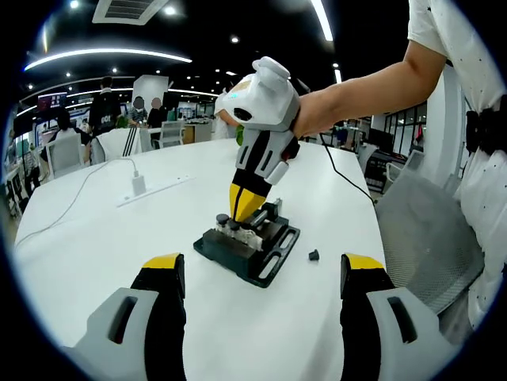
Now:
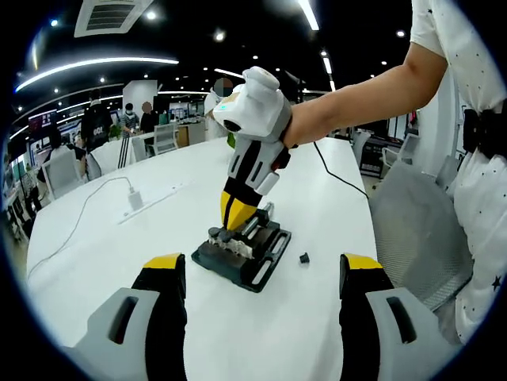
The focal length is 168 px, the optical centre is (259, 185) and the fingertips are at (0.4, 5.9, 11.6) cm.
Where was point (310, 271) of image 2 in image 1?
[319, 269]
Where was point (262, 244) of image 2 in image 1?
[271, 237]
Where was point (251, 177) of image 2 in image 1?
[261, 166]
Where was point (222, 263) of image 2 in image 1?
[228, 253]
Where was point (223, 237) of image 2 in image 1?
[232, 225]
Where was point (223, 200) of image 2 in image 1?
[231, 192]
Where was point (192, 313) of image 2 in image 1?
[191, 306]
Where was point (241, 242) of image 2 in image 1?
[251, 231]
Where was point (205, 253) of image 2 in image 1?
[210, 241]
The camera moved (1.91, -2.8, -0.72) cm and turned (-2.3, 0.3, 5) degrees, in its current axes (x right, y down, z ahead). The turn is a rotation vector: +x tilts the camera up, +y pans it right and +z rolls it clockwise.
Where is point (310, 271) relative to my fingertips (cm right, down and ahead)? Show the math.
Same point in image 1: (319, 269)
Lens distortion: too large to triangulate
Depth ≈ 24.2 cm
Right of the camera ≈ 8.4 cm
Down from the camera ≈ 14.2 cm
From the fingertips = (right, down, depth) − fingertips = (8.4, 14.2, 24.2) − (0.4, 5.9, 11.6) = (8.0, 8.3, 12.6) cm
Between the fingers? no
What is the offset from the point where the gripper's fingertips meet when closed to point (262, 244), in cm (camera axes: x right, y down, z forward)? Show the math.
Same point in image 1: (271, 237)
Lens distortion: too large to triangulate
Depth ≈ 27.0 cm
Right of the camera ≈ 0.5 cm
Down from the camera ≈ 9.9 cm
From the fingertips = (right, down, depth) − fingertips = (0.5, 9.9, 27.0) − (0.4, 5.9, 11.6) = (0.1, 4.0, 15.4) cm
Between the fingers? no
